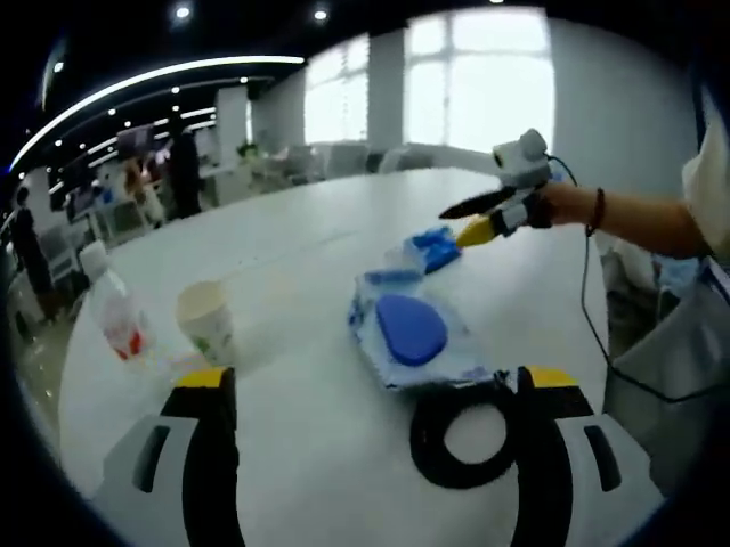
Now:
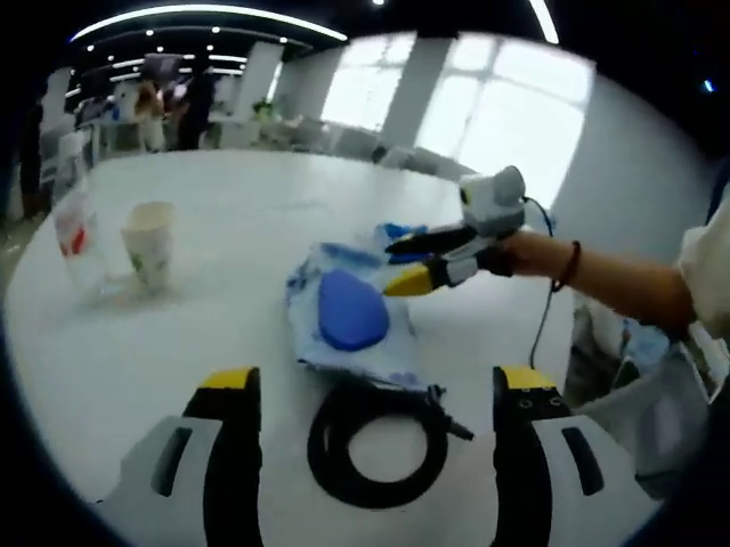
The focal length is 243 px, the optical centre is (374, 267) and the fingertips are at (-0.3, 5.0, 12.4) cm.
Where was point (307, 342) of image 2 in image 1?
[387, 368]
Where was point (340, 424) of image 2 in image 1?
[433, 426]
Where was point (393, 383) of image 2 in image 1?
[467, 380]
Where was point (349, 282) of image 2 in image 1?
[400, 302]
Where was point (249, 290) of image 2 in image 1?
[314, 336]
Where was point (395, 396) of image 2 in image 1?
[471, 389]
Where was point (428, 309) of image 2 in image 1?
[475, 304]
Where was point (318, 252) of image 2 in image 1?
[364, 283]
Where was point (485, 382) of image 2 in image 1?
[541, 352]
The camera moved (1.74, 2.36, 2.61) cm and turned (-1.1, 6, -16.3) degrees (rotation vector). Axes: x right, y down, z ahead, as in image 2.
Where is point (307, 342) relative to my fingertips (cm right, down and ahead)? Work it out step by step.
Match in image 1: (387, 368)
Lens distortion: too large to triangulate
Depth by eye: about 17.3 cm
Right of the camera: about -5.1 cm
Down from the camera: about 5.7 cm
Offset = (right, down, depth) - fingertips = (-5.1, 5.7, 17.3) - (-0.3, 5.0, 12.4) = (-4.8, 0.7, 4.9) cm
Would closing now pinch that exact spot? no
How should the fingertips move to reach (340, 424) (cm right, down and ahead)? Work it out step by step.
Match in image 1: (433, 426)
Lens distortion: too large to triangulate
Depth by eye: about 14.6 cm
Right of the camera: about -2.4 cm
Down from the camera: about 11.2 cm
Offset = (right, down, depth) - fingertips = (-2.4, 11.2, 14.6) - (-0.3, 5.0, 12.4) = (-2.1, 6.2, 2.2) cm
Would closing now pinch that exact spot? no
